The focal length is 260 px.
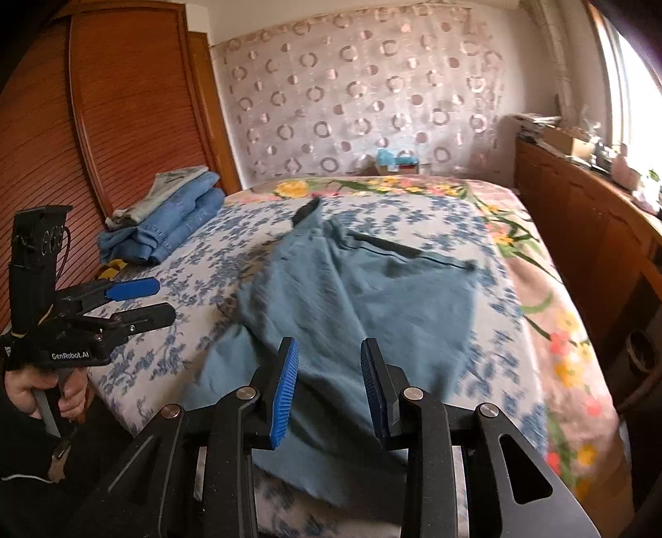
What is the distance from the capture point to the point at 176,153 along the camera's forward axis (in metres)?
0.965

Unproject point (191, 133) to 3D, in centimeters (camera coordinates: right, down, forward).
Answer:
(-67.2, -77.8, 102.9)

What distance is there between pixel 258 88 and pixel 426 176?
167.2 centimetres

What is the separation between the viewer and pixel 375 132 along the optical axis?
1.812 m

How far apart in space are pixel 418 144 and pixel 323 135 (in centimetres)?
77.4

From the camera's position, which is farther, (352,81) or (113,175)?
(352,81)

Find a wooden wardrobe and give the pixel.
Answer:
(103,124)

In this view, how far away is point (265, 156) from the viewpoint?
215.4 cm

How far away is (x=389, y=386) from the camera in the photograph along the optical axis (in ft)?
0.272

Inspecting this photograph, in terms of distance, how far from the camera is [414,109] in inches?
63.04

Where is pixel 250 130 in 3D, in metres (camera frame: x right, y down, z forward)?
(-0.686, -1.441, 2.021)

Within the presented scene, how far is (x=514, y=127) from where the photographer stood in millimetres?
1381

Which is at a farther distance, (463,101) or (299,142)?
(299,142)

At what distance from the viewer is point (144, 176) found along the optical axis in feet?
2.689

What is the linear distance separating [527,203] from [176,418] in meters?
2.145

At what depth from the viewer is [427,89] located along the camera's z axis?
4.788 ft

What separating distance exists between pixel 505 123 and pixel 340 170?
1486 millimetres

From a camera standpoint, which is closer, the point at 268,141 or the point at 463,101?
the point at 463,101
